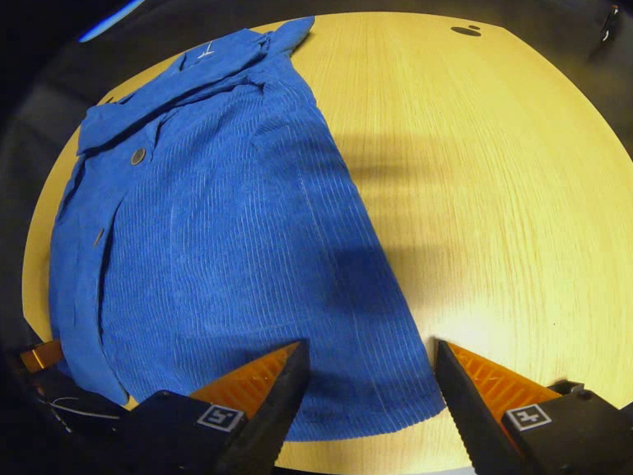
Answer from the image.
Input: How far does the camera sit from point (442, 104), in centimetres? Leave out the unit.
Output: 18.7
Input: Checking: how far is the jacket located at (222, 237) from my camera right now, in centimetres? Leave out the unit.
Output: 16.4
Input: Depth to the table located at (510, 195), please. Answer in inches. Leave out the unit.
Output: 5.6
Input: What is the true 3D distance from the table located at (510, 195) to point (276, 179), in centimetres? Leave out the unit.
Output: 16.1
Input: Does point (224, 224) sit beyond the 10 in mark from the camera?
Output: No
